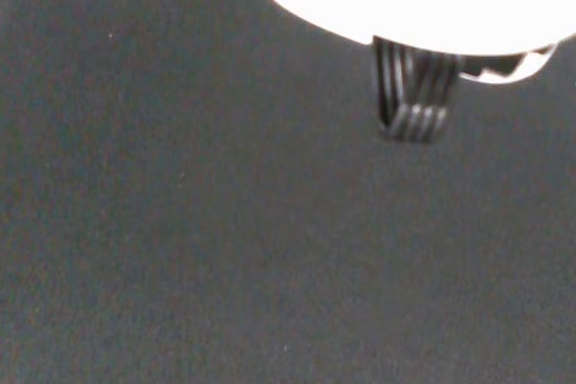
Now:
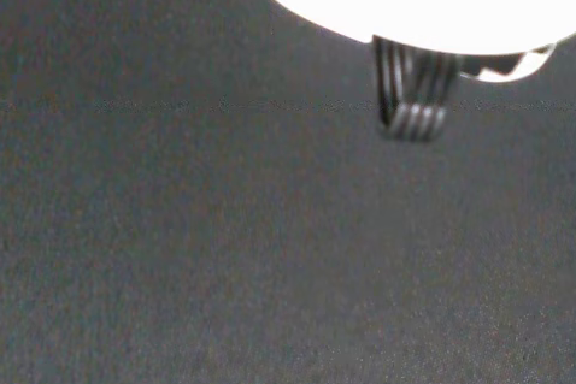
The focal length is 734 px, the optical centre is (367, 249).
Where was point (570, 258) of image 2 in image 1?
out of view
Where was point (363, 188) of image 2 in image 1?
[419, 162]
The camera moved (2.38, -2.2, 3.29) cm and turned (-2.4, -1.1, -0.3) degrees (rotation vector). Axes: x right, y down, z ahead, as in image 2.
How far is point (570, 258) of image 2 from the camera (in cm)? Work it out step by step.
Same point in image 1: out of view, so can't triangulate
Depth by eye ~ 21.1 cm
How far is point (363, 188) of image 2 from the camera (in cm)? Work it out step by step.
Same point in image 1: (419, 162)
Lens distortion: small
With the camera's turn undone = (419, 162) rotated by (2.4, 1.1, 0.3) degrees = (434, 131)
Parallax in x = 434 - 363 = 71 px
Pixels from centre = 434 - 367 = 67 px
Depth = (focal length * move right - pixels from centre * move ahead) / parallax = (734 * 2.38 - 67 * 3.29) / 71 = (1746.92 - 220.43) / 71 = 1526.49 / 71 = 21.5 cm
